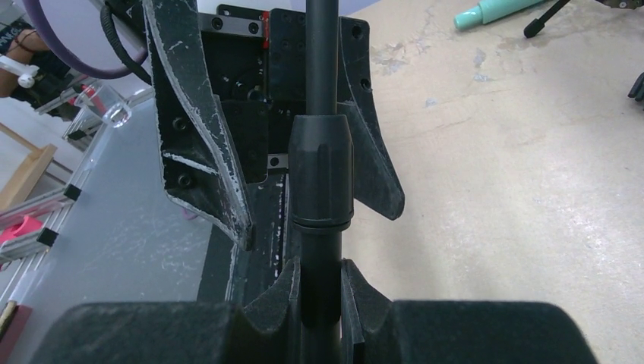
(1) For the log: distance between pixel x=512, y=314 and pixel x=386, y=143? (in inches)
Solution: about 16 in
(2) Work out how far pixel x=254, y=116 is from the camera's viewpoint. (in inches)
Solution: about 7 in
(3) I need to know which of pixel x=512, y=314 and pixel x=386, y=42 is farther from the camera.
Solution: pixel x=386, y=42
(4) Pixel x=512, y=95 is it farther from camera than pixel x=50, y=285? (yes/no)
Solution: no
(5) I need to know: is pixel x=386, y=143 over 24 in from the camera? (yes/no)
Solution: no
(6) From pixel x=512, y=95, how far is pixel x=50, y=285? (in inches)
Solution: about 30 in
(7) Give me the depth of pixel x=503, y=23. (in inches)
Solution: about 18 in
